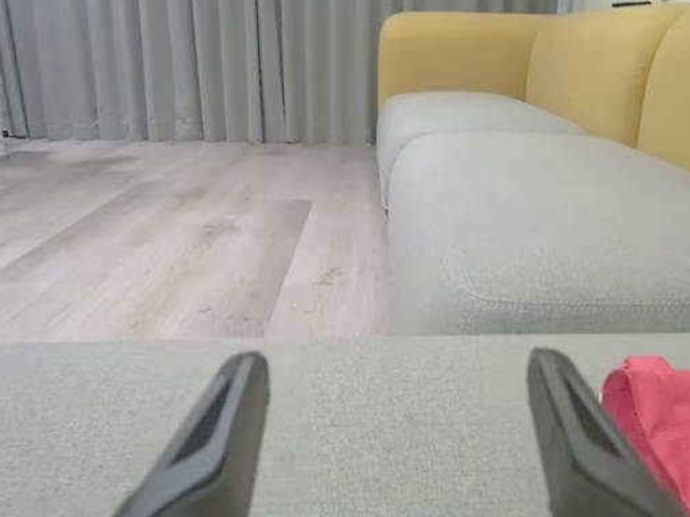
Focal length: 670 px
### More than 0.7 m between the camera and the spot at pixel x=565, y=152?
A. Yes
B. No
A

### More than 1 m between the camera and the spot at pixel x=412, y=102?
A. No
B. Yes
B

### More than 1 m between the camera and the spot at pixel x=376, y=206?
A. Yes
B. No
A

### More than 1 m between the camera and the spot at pixel x=83, y=42?
A. Yes
B. No
A

### More than 4.8 m between the camera and the spot at pixel x=136, y=91?
A. No
B. Yes
A

### More than 1.9 m between the camera and the spot at pixel x=152, y=122?
A. Yes
B. No
A

